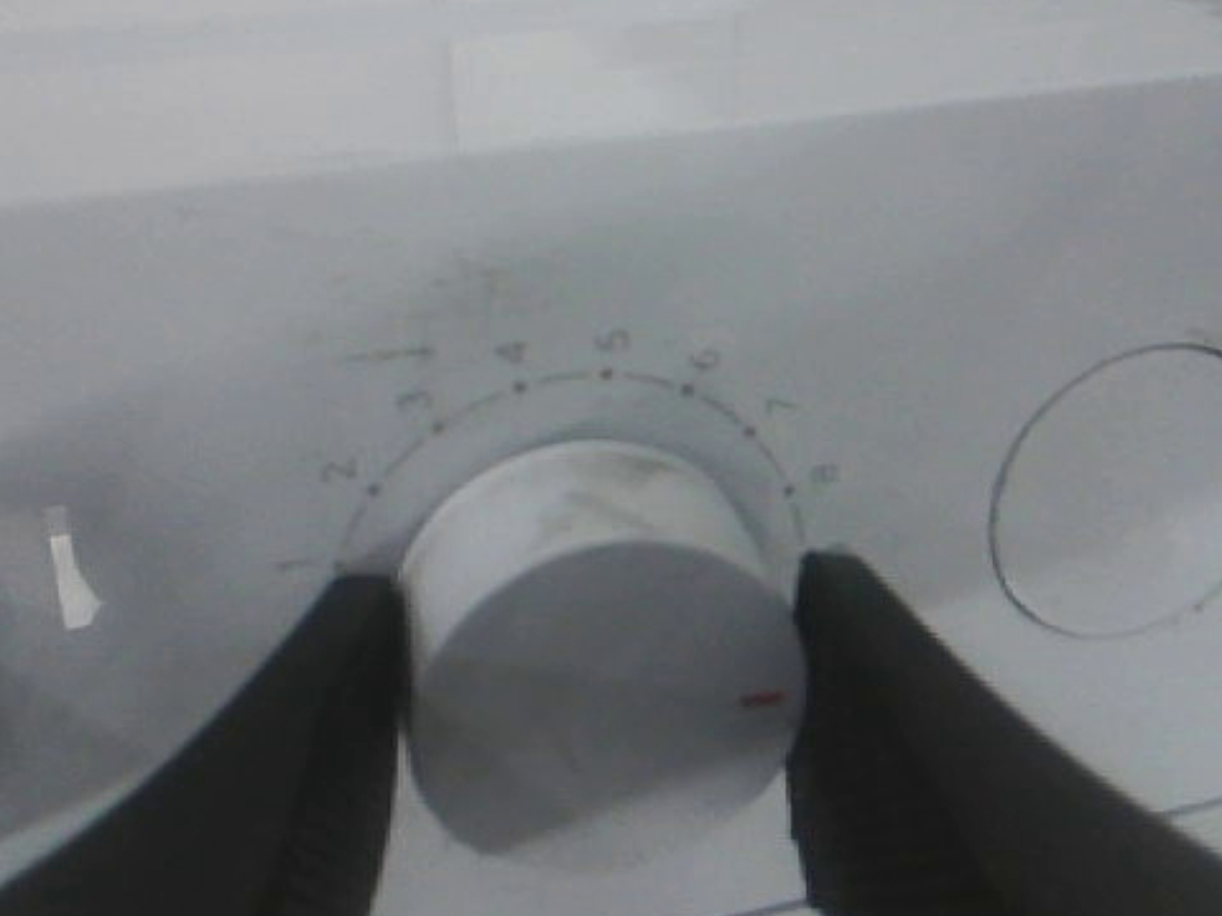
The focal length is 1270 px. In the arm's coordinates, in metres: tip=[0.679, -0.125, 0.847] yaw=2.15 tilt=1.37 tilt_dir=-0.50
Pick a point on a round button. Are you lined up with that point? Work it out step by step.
Round button: at (1136, 491)
Where the gripper would land if lowered vertically: (574, 663)
Offset right in the image ≈ -0.006 m (measured parallel to the ground, though from here the point appears right of the landing spot)
Offset up in the image ≈ 0.000 m
Image right, in the arm's axes = (cos(yaw), sin(yaw)) = (cos(2.15), sin(2.15)) = (-0.547, 0.837)
Image up, in the arm's axes = (-sin(yaw), cos(yaw)) = (-0.837, -0.547)
Move = offset right × image right + offset up × image up = -0.006 × (-0.547, 0.837) + 0.000 × (-0.837, -0.547) = (0.003, -0.005) m
New position = tip + move = (0.679, -0.125) + (0.003, -0.005) = (0.682, -0.130) m
Length of the move = √(0.003² + (-0.005)²) = 0.006 m
Lined up (within 0.02 m)? 0.006 < 0.02, so yes
